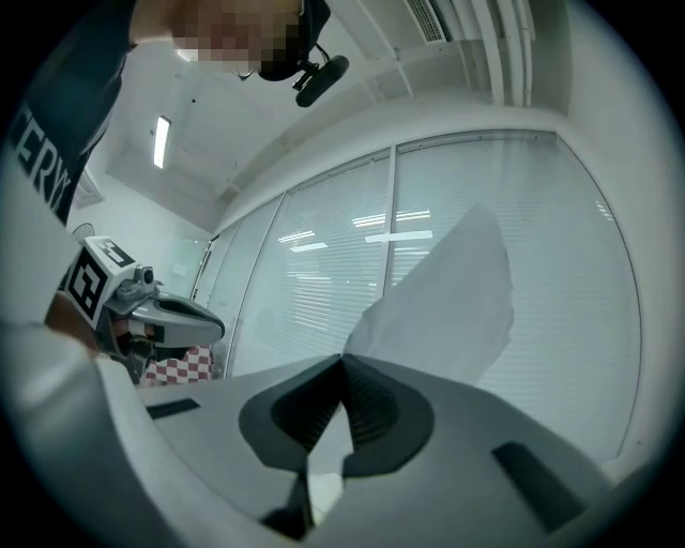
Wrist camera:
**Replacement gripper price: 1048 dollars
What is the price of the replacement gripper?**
The replacement gripper's price is 1048 dollars.

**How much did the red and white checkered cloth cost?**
I can't tell its cost from the photo.

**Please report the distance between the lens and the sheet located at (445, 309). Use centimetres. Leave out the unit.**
46.9

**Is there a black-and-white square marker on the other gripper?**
Yes, there is one on it.

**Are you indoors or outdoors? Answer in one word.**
Indoors

